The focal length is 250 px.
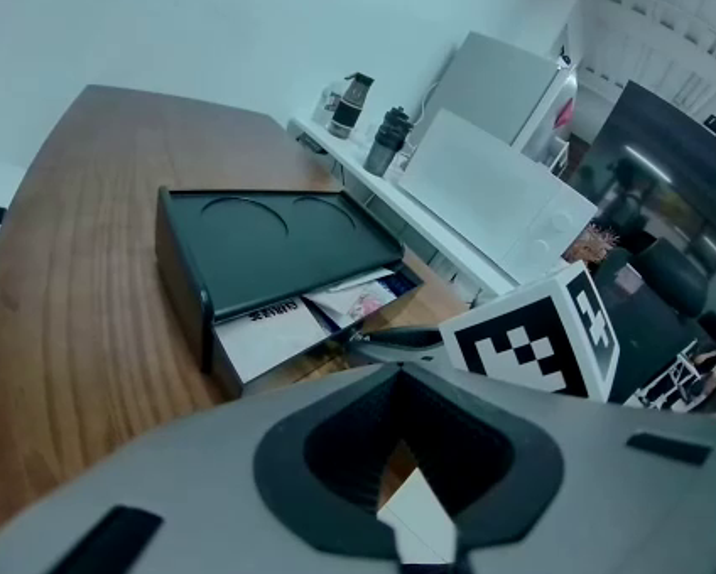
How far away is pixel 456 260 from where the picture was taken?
531mm

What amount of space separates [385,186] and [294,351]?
0.592 meters

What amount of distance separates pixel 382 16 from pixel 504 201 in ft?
2.870

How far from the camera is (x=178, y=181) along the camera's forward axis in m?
0.336

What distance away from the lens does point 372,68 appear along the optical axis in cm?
81.7

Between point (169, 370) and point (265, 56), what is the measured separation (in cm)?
90.4

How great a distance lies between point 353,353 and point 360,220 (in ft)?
0.603

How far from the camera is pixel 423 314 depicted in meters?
0.374

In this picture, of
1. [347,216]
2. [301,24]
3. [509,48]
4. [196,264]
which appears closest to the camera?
[196,264]

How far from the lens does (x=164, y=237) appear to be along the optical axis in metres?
0.193

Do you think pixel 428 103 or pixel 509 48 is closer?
pixel 509 48

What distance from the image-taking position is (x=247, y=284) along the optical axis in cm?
18.7

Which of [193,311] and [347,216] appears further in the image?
[347,216]

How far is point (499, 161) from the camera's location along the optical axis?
1.548 ft

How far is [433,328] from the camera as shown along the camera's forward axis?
0.750ft

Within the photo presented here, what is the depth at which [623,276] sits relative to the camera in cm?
64.1

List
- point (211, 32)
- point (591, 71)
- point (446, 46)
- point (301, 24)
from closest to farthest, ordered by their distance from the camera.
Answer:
point (211, 32) < point (301, 24) < point (446, 46) < point (591, 71)

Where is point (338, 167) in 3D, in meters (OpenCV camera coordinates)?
(-0.081, -0.436, 0.886)

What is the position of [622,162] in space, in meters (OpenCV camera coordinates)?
(1.115, -0.481, 0.664)

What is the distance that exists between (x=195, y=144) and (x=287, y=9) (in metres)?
0.564

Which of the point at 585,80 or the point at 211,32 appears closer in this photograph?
the point at 211,32

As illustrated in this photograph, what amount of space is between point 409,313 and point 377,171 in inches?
19.12

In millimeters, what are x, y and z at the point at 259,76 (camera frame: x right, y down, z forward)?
(-351, -663, 654)
